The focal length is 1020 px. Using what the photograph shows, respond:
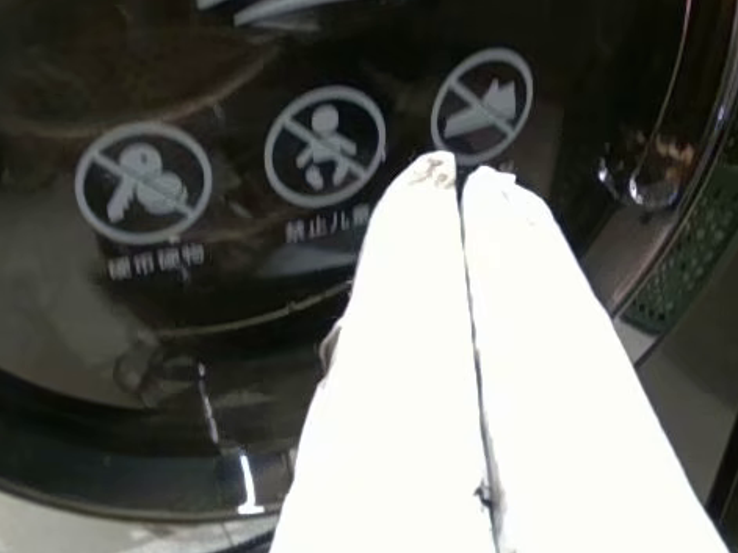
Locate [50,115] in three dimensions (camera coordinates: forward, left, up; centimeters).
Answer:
(37.1, 11.6, 5.8)

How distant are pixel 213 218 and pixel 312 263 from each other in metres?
0.055

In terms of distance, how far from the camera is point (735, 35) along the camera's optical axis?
473mm

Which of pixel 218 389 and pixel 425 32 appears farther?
pixel 218 389

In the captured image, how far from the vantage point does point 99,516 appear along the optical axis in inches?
18.72

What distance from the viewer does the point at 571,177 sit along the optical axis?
1.652ft

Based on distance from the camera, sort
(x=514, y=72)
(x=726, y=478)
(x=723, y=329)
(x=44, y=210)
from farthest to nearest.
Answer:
(x=726, y=478) → (x=723, y=329) → (x=514, y=72) → (x=44, y=210)

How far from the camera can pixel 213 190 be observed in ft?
1.361

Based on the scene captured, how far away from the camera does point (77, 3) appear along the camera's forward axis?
1.153ft

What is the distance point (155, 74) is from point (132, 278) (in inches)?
3.63

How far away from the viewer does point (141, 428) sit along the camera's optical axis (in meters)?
0.478

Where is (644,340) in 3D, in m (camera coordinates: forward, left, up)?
(0.585, -0.155, -0.036)

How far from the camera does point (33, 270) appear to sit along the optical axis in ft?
1.338

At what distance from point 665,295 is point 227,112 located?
28.5cm

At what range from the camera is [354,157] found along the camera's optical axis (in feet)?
1.419

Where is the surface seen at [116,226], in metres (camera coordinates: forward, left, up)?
(0.409, 0.101, 0.020)

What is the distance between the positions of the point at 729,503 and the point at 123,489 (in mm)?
581

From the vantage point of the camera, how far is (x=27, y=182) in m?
0.384

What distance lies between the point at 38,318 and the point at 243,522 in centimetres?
15.7

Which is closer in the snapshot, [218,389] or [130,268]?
[130,268]

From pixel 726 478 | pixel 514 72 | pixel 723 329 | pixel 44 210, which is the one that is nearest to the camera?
pixel 44 210

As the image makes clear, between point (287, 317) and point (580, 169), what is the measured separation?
0.161 m

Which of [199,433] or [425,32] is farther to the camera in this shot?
[199,433]
